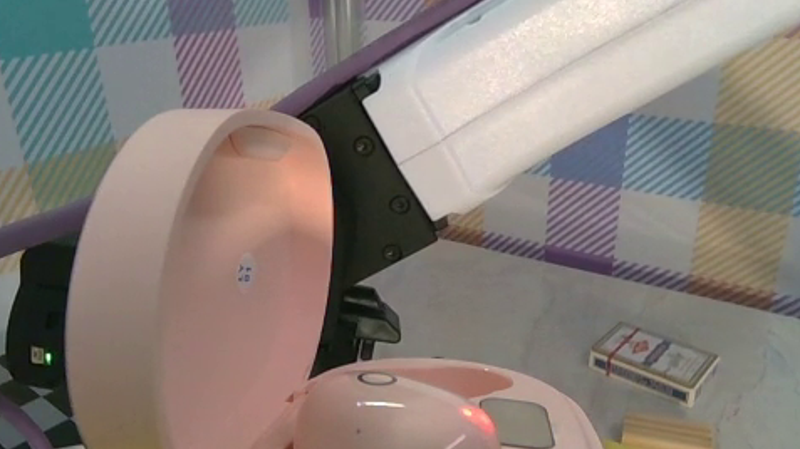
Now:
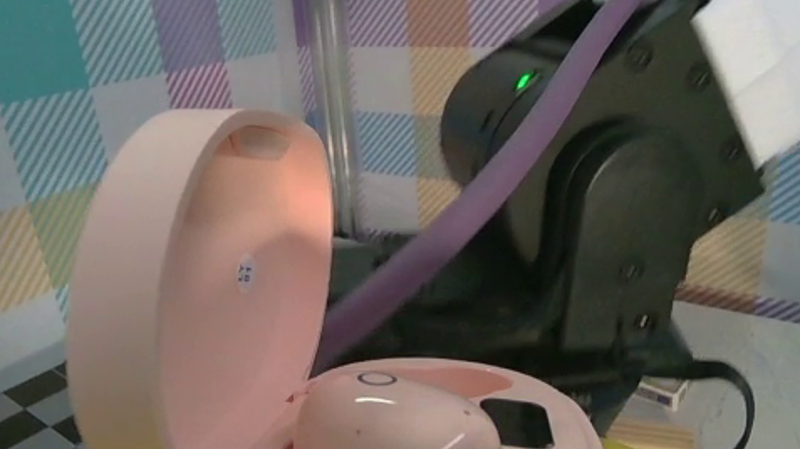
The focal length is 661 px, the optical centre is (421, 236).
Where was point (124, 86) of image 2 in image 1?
[131, 47]
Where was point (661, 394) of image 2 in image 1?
[677, 389]
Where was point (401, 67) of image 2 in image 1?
hidden
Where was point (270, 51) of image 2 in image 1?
[282, 20]
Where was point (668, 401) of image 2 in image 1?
[684, 396]
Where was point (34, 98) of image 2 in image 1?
[36, 54]
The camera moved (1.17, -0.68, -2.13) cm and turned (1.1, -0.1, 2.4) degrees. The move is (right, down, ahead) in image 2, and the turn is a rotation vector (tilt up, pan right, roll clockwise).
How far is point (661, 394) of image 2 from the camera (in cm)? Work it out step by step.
Match in image 1: (677, 389)
Lens distortion: small
Without the rotation = (677, 389) rotated by (-1.1, 0.1, -2.4) degrees = (686, 392)
Parallax in x = 686 − 661 = 25 px
Pixels from centre = 686 − 421 = 265 px
Depth = (focal length × move right − pixels from centre × move ahead) ÷ parallax = (661 × 1.17 − 265 × (-2.13)) ÷ 25 = (773.37 − (-564.45)) ÷ 25 = 1337.82 ÷ 25 = 53.5 cm
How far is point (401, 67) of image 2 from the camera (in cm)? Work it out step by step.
Match in image 1: hidden, so can't triangulate
Depth by eye ≈ 86.7 cm
